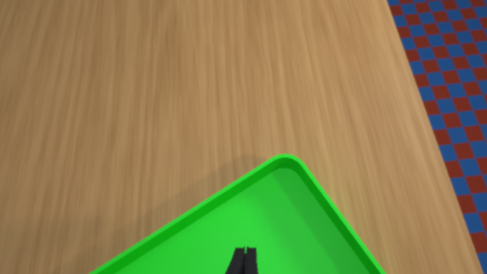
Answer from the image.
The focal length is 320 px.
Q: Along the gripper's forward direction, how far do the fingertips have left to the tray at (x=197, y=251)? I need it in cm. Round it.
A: 10 cm
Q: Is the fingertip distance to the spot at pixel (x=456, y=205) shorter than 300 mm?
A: Yes
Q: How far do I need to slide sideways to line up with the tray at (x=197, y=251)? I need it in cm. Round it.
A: 4 cm left
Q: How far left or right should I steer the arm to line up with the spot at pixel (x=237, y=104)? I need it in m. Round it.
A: 0.02 m left
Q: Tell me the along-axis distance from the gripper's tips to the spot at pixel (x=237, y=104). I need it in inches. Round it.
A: 6 in
